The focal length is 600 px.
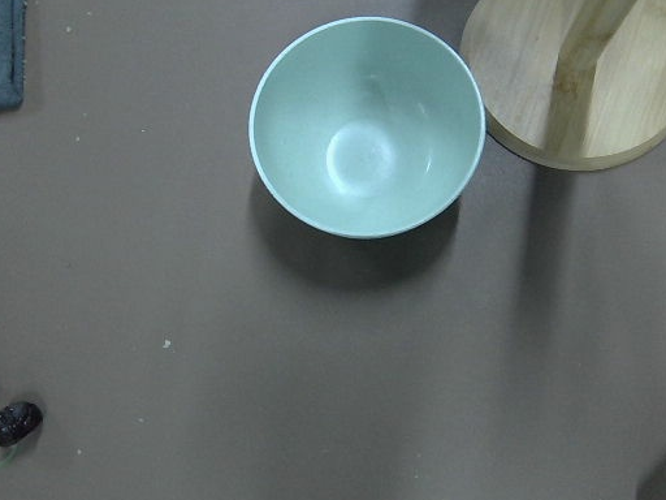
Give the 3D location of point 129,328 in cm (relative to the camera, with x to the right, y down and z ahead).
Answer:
(-13.0, 5.0, 38.5)

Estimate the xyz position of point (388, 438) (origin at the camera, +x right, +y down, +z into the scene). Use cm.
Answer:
(3.3, 11.2, 35.7)

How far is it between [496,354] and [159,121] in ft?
0.88

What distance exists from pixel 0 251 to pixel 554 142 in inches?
14.47

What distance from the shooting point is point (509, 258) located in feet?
1.23

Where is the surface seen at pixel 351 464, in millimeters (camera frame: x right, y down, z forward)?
(11, 127, 356)

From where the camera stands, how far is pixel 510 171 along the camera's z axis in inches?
15.16

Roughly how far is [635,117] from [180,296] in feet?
1.01

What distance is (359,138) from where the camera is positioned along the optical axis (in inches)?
15.30

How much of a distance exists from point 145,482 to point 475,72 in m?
0.33

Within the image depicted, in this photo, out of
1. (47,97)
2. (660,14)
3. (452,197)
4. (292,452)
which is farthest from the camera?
(47,97)

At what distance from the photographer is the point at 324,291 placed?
0.38 meters

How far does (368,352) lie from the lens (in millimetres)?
369

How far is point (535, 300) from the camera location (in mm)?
367

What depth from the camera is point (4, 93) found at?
416mm

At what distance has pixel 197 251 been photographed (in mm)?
392

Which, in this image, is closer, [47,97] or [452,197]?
[452,197]

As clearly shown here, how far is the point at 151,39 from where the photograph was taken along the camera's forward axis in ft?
1.40

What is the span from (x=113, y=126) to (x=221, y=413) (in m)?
0.21

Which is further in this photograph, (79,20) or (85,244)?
(79,20)

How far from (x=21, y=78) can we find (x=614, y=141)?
401mm

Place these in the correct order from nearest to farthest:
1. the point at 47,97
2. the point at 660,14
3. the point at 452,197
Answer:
the point at 452,197 < the point at 660,14 < the point at 47,97

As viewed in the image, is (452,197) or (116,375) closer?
(452,197)
